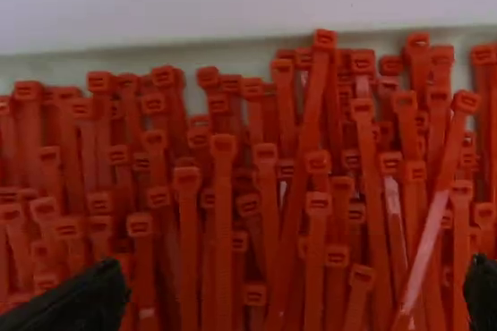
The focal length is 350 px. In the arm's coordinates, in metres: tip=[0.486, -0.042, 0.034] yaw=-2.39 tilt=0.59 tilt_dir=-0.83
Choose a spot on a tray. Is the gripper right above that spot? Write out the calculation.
Tray: pixel (180, 54)
Where the gripper would land: (295, 253)
Error right in the image ≈ -0.049 m
Error up in the image ≈ 0.081 m
Image right, in the arm's axes = (cos(yaw), sin(yaw)) = (cos(-2.39), sin(-2.39)) = (-0.731, -0.683)
Image up, in the arm's axes = (-sin(yaw), cos(yaw)) = (0.683, -0.731)
Move = error right × image right + error up × image up = -0.049 × (-0.731, -0.683) + 0.081 × (0.683, -0.731) = (0.091, -0.026) m
Goal = tip + move = (0.486, -0.042) + (0.091, -0.026) = (0.577, -0.068) m
Distance to move = √(0.091² + (-0.026)²) = 0.095 m
Lined up (within 0.02 m)? 0.095 ≥ 0.02, so no
